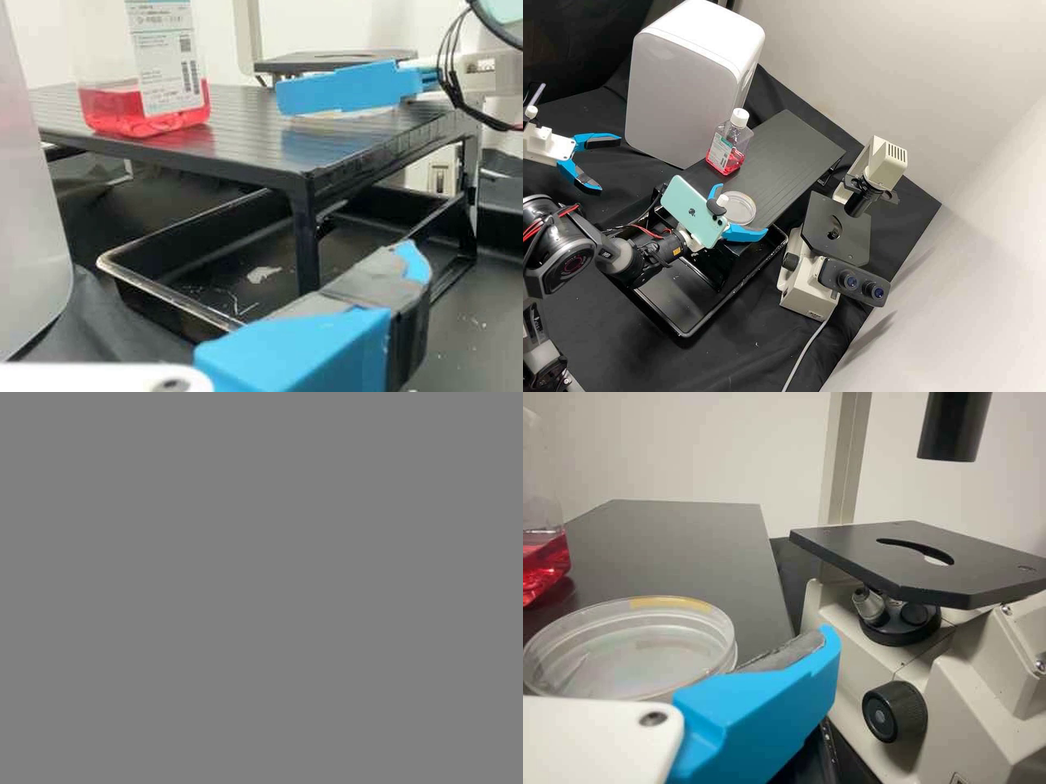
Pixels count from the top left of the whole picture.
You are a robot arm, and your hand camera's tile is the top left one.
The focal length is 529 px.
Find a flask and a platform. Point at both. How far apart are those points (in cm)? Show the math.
Flask: pixel (136, 30), depth ~ 35.6 cm
Platform: pixel (239, 132), depth ~ 37.0 cm
Offset across the image ~ 9.3 cm
Depth offset = 37.0 - 35.6 = 1.4 cm
Total distance = sqrt(offset across the image**2 + depth offset**2) = sqrt(9.3**2 + 1.4**2) = 9.4 cm
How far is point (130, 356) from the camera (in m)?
0.370
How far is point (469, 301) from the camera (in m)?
0.423
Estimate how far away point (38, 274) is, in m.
0.400
